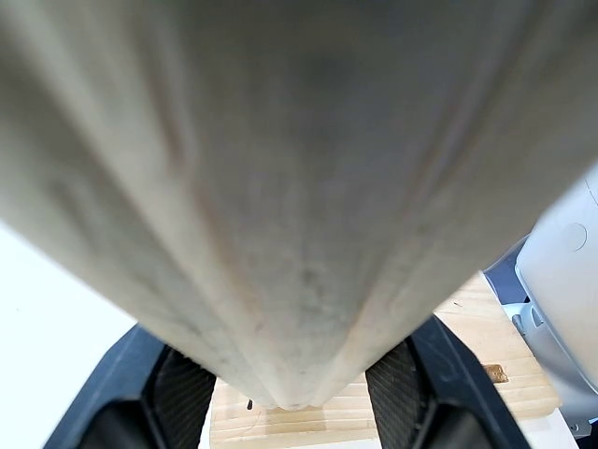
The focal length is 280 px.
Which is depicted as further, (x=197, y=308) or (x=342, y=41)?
(x=197, y=308)

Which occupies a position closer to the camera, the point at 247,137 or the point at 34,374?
the point at 247,137

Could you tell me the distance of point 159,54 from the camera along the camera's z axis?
0.03 metres

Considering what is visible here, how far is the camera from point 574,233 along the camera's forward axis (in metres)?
0.19

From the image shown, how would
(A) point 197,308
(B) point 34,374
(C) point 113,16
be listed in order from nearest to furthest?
1. (C) point 113,16
2. (A) point 197,308
3. (B) point 34,374

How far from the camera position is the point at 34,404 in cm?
17.6

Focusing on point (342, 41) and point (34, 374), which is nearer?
point (342, 41)

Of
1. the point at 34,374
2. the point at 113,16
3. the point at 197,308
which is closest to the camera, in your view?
the point at 113,16

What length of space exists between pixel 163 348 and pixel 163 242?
3.1 centimetres

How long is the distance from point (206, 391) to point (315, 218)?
0.06 metres

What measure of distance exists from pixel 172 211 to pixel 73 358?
8.94 inches

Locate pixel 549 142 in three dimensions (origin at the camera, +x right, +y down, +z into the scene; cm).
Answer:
(3.3, -1.4, 3.8)

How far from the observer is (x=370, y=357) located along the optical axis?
69mm

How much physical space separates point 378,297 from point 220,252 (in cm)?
3.1

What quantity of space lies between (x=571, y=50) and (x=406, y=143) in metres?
0.02

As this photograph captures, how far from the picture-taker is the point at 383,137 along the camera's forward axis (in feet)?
0.12

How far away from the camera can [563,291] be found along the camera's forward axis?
0.20m

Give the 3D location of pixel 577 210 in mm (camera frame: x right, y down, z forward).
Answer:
(186, -23, 189)

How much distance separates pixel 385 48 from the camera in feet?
0.10

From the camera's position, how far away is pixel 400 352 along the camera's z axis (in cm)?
6.4

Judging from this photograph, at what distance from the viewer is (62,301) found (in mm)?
224

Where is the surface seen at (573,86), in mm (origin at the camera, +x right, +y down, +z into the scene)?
(33, -19, 34)

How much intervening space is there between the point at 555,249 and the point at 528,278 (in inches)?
1.33
